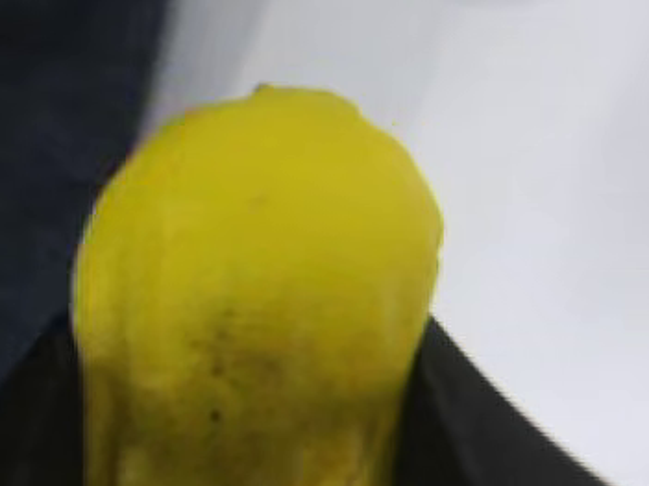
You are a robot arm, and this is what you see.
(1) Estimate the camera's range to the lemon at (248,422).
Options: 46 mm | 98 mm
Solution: 98 mm
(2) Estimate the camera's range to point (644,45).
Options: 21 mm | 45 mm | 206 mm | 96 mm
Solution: 206 mm
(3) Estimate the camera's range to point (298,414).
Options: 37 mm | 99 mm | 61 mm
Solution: 99 mm
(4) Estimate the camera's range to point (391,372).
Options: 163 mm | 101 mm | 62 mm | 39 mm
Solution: 101 mm
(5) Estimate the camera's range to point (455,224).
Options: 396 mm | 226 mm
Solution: 226 mm
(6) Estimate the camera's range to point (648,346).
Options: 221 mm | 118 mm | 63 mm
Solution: 221 mm
